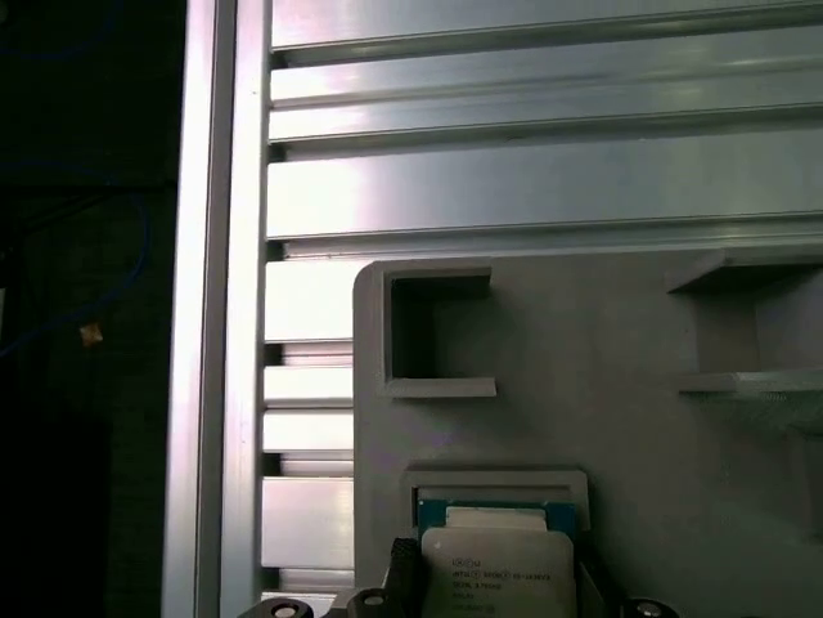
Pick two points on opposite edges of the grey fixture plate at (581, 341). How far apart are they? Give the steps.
Real size ≈ 14.0 cm
Edge pixels: (355, 434), (786, 434)
Size in pixels = 786 − 355 = 431 px
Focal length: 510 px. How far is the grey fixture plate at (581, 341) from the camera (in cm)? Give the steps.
Depth = focal length × real size ÷ size in pixels = 510 × 14.0 ÷ 431 = 16.6 cm
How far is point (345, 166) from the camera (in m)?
0.197
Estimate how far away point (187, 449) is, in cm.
18.7
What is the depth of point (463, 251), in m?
0.189
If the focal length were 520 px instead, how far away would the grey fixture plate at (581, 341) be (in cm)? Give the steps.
Depth = focal length × real size ÷ size in pixels = 520 × 14.0 ÷ 431 = 16.9 cm
